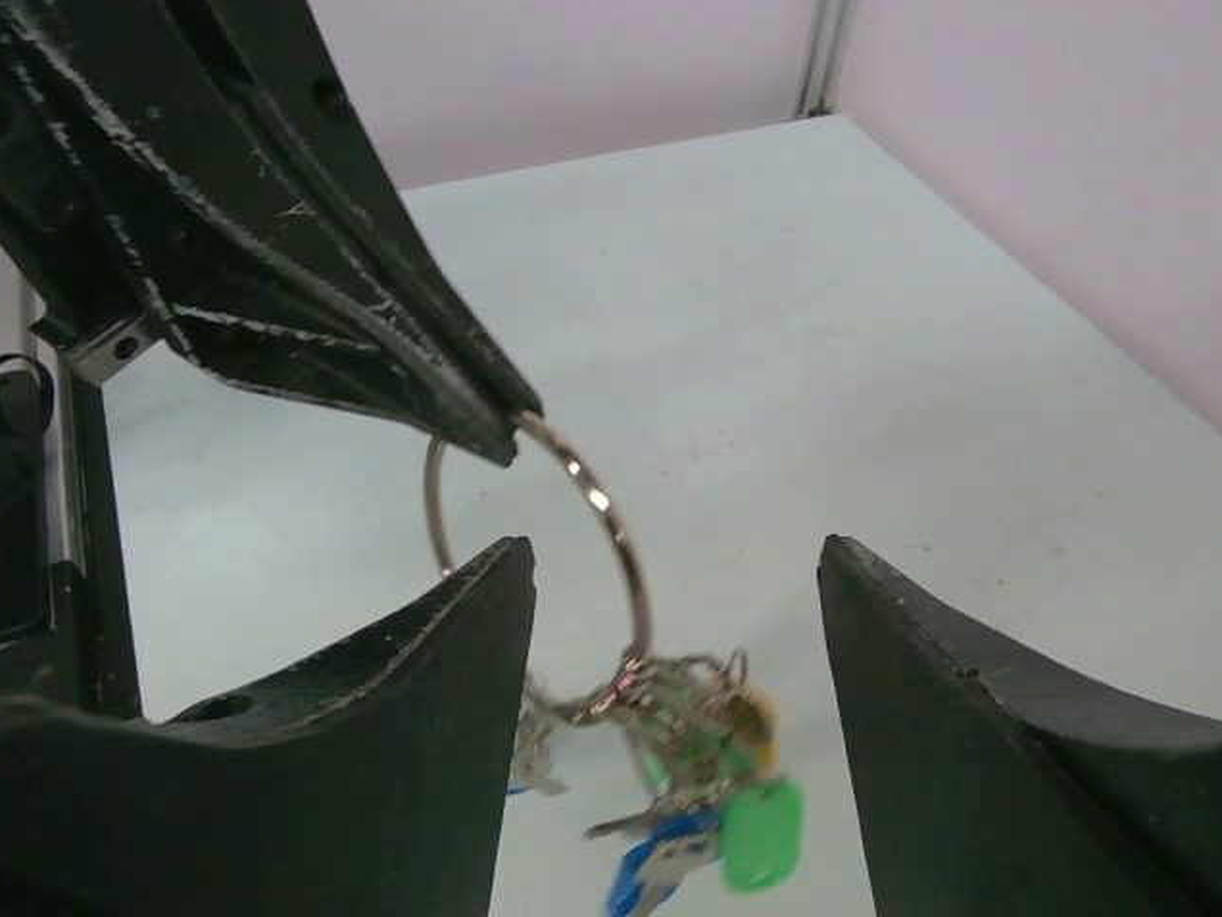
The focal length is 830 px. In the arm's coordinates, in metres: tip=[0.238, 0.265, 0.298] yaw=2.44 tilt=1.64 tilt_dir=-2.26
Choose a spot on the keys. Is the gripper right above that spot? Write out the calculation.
Keys: pixel (713, 802)
Going straight down, the gripper lands at: (648, 716)
Offset right in the image ≈ 0.018 m
Offset up in the image ≈ -0.012 m
Image right, in the arm's axes = (cos(yaw), sin(yaw)) = (cos(2.44), sin(2.44)) = (-0.764, 0.645)
Image up, in the arm's axes = (-sin(yaw), cos(yaw)) = (-0.645, -0.764)
Move = offset right × image right + offset up × image up = 0.018 × (-0.764, 0.645) + (-0.012) × (-0.645, -0.764) = (-0.006, 0.021) m
Target = tip + move = (0.238, 0.265) + (-0.006, 0.021) = (0.232, 0.286) m
Length of the move = √((-0.006)² + 0.021²) = 0.022 m
Lined up (within 0.02 m)? 0.022 ≥ 0.02, so no
